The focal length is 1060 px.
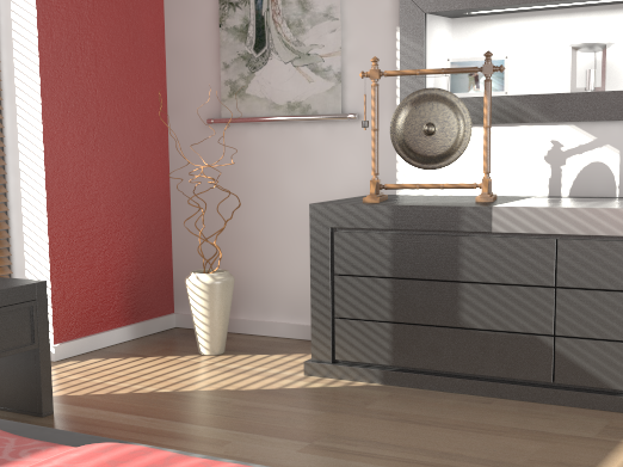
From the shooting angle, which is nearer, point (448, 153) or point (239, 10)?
point (448, 153)

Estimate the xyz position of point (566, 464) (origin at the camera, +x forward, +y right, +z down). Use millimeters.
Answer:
(2741, 647, 589)

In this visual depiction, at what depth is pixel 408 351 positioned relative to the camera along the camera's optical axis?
11.7 feet

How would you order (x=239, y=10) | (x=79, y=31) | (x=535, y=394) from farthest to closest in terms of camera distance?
1. (x=239, y=10)
2. (x=79, y=31)
3. (x=535, y=394)

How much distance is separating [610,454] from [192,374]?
153 cm

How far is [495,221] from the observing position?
338cm

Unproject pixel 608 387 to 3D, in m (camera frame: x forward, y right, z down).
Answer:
(3.26, 0.89, 0.47)

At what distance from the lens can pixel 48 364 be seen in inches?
126

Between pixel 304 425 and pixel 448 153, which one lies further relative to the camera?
pixel 448 153

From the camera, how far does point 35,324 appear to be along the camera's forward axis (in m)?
3.15

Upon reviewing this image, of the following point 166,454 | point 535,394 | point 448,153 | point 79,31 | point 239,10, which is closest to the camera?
point 166,454

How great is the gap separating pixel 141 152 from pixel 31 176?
0.61 m

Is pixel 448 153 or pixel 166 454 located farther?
pixel 448 153

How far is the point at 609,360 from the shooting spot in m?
3.25

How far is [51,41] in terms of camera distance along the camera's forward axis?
397 centimetres

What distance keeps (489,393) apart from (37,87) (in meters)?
1.98

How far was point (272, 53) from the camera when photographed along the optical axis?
4.33m

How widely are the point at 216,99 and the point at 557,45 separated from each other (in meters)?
1.38

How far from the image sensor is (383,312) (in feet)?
11.8

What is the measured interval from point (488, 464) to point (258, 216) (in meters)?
1.96

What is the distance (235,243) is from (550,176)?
4.46 feet

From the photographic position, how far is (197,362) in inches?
156

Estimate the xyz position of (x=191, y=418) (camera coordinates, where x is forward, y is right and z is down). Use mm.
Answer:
(3178, -364, 563)
